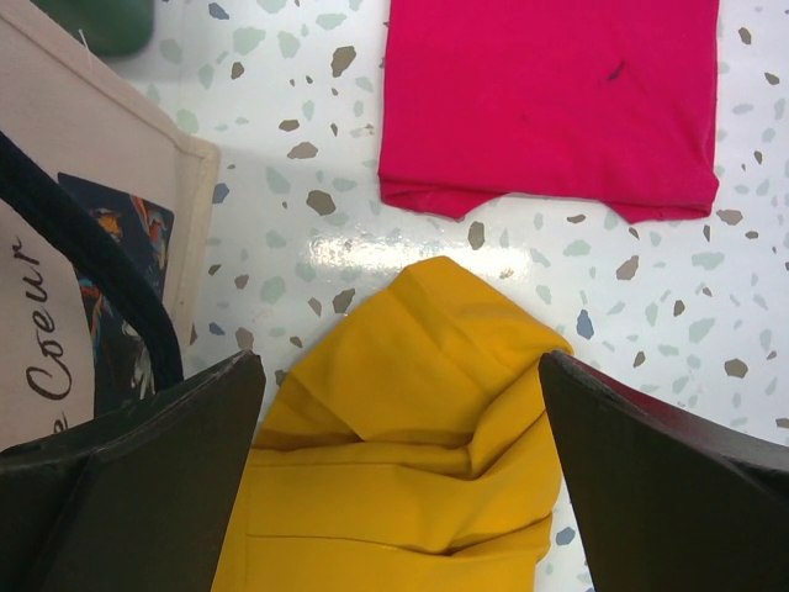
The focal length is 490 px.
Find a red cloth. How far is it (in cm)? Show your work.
Location: (538, 98)
Endpoints: (385, 109), (714, 111)
Span in pixels = √((714 - 385)² + (111 - 109)²) = 329 px
True span ≈ 23.7 cm
Depth = focal length · true span / span in pixels = 490 · 23.7 / 329 = 35.3 cm
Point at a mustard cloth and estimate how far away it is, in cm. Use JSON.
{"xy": [401, 471], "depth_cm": 29.5}
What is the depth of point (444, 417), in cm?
31.6
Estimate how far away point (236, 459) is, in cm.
12.6
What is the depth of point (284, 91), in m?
0.34
